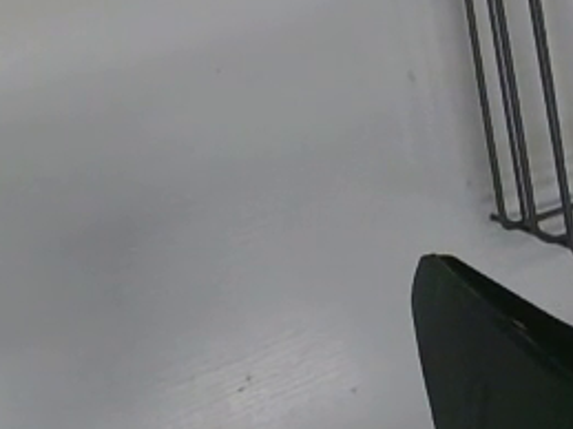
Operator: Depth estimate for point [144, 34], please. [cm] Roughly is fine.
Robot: 35 centimeters from the camera.
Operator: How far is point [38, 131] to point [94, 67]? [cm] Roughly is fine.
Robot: Close to 3 centimeters.
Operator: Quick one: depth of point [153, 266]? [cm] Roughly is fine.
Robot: Looks like 36 centimeters.
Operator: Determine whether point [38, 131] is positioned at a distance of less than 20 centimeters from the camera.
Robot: No.
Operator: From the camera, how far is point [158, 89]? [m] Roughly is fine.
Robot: The depth is 0.36 meters.
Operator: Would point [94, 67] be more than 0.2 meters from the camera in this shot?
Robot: Yes.
